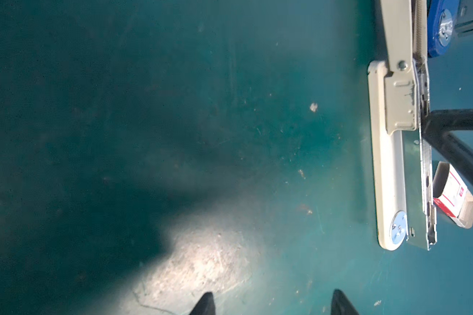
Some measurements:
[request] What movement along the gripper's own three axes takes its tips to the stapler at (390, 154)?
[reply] Right: 9.2 centimetres, then up: 0.8 centimetres, then forward: 10.5 centimetres.
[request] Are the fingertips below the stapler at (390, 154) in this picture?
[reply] Yes.
